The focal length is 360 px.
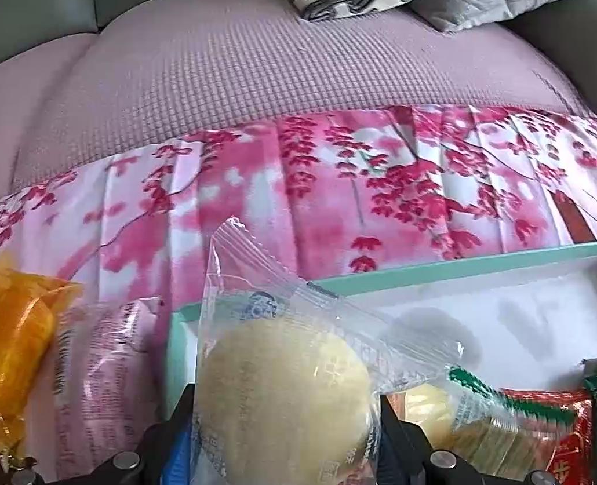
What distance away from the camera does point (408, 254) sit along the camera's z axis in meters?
0.188

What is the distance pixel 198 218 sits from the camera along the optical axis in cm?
20.6

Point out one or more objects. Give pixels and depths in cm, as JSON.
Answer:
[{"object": "orange pack", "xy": [4, 343], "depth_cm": 12.5}, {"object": "round bun", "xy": [282, 419], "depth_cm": 7.8}, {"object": "cloth", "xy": [398, 193], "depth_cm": 21.7}, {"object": "pink pack", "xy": [114, 367], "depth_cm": 12.5}]

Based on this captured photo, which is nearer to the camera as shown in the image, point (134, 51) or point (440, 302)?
point (440, 302)

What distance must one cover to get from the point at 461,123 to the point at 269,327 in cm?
26.1

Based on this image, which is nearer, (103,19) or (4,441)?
(4,441)

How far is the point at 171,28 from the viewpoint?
390 millimetres

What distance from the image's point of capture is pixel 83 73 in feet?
1.183

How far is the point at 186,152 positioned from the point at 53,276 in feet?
0.418

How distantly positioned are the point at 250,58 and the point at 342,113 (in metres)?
0.118

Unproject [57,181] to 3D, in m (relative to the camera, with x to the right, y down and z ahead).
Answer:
(-0.192, -0.058, 0.239)

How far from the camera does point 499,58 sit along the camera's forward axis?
349mm

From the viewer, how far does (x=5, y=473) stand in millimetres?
112

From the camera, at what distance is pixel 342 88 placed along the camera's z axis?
0.293m

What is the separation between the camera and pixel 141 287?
0.179 m

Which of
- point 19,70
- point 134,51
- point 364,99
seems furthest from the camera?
point 19,70

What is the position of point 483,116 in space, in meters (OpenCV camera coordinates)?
(0.164, -0.118, 0.275)

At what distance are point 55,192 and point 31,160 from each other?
12.5 centimetres
